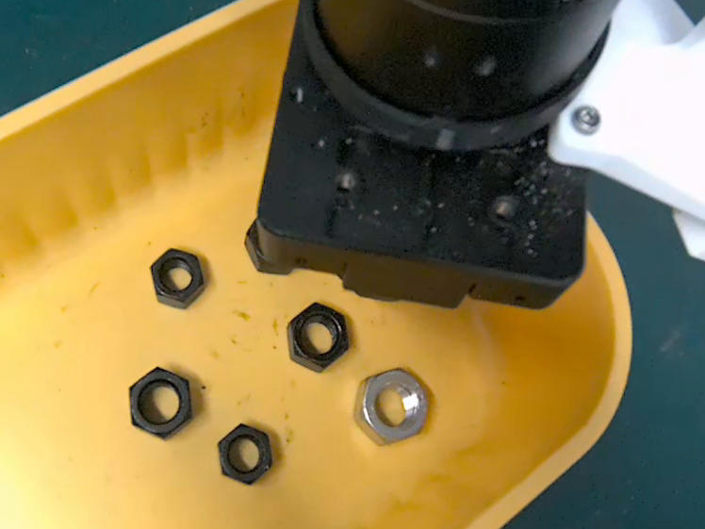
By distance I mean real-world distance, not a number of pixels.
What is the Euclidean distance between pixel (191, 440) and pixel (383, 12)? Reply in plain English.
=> The distance separating pixel (191, 440) and pixel (383, 12) is roughly 15.6 cm.
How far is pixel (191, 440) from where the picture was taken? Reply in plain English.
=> Pixel (191, 440) is at a depth of 22.0 cm.
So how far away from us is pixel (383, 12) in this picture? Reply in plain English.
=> Measured from the camera, pixel (383, 12) is 11.8 cm away.
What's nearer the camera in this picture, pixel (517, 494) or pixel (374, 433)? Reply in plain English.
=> From the camera's viewpoint, the closer of pixel (517, 494) and pixel (374, 433) is pixel (517, 494).
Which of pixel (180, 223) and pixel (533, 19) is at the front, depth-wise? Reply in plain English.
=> Comparing pixel (180, 223) and pixel (533, 19), the smaller distance from the camera belongs to pixel (533, 19).
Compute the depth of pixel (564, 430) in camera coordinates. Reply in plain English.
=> The camera sees pixel (564, 430) at a depth of 20.3 cm.
